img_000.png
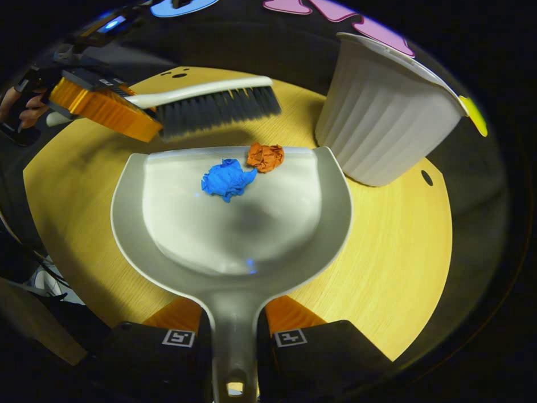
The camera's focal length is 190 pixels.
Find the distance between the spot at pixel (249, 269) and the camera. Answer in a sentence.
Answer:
The spot at pixel (249, 269) appears at a camera distance of 0.150 meters.
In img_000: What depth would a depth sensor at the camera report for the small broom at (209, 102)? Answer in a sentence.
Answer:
The camera is separated from the small broom at (209, 102) by 0.147 meters.
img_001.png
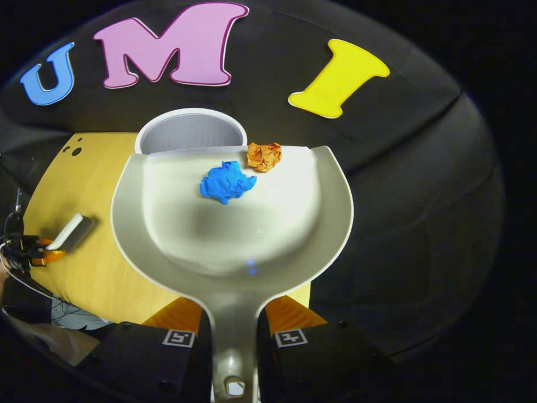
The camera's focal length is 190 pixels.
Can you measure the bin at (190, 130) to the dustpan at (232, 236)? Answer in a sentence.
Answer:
Between the bin at (190, 130) and the dustpan at (232, 236), the distance is 0.381 meters.
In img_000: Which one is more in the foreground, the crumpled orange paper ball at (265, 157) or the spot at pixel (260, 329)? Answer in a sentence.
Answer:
When the crumpled orange paper ball at (265, 157) and the spot at pixel (260, 329) are compared by distance to the camera, the closer is the spot at pixel (260, 329).
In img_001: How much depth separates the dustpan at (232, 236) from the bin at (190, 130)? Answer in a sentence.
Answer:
Depth-wise, the bin at (190, 130) exceeds the dustpan at (232, 236) by 0.245 meters.
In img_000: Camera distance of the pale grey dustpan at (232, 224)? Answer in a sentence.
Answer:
Relative to the camera, the pale grey dustpan at (232, 224) sits at a depth of 0.167 meters.
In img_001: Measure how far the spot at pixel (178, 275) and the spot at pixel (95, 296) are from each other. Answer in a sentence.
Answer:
The distance of the spot at pixel (178, 275) from the spot at pixel (95, 296) is about 0.480 meters.
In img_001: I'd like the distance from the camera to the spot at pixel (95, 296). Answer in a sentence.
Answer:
From the lens, the spot at pixel (95, 296) is about 0.260 meters away.
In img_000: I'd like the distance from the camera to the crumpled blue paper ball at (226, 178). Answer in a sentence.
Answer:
In camera coordinates, the crumpled blue paper ball at (226, 178) has a depth of 0.171 meters.
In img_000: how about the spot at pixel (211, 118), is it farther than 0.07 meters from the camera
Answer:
Yes
